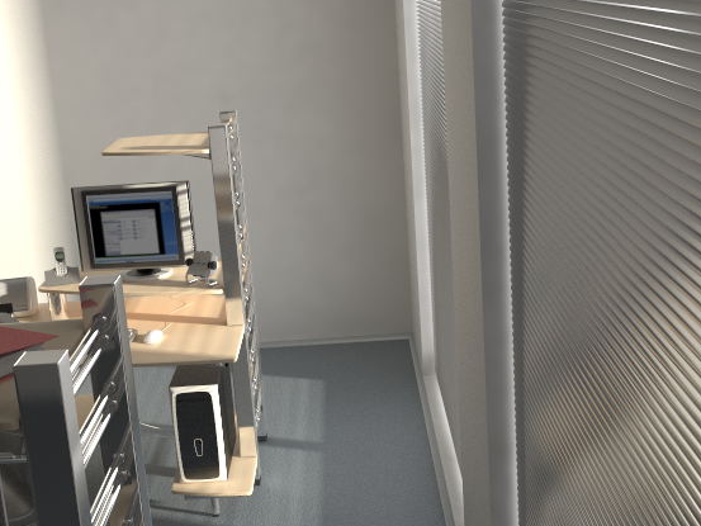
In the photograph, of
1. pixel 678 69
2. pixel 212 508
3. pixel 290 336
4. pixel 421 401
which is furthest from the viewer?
pixel 290 336

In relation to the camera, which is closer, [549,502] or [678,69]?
[678,69]

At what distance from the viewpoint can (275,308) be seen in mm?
6593

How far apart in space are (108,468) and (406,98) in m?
3.70

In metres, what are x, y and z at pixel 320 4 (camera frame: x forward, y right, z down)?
(6.16, -0.17, -1.41)

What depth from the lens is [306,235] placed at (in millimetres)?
6481

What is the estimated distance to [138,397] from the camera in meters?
5.96

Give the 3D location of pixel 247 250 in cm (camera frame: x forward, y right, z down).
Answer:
(505, -46, -6)

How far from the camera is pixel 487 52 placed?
2682 millimetres

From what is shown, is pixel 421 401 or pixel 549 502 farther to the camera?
pixel 421 401

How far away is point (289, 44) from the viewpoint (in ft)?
20.4

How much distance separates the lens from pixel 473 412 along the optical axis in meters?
3.27

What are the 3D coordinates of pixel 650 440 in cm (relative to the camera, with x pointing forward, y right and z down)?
(154, 40, 24)

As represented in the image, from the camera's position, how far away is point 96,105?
6.28 metres

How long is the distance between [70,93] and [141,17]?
0.59m

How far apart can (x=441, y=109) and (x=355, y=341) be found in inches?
97.6

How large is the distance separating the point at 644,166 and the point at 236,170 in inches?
142

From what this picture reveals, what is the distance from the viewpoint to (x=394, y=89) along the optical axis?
628cm

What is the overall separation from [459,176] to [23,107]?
3.80 metres

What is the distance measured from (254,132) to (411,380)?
1653mm

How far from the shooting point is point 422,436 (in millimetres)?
5240

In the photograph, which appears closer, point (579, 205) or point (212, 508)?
point (579, 205)

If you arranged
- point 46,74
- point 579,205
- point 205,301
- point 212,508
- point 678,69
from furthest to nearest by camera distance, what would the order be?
point 46,74 > point 205,301 > point 212,508 > point 579,205 > point 678,69
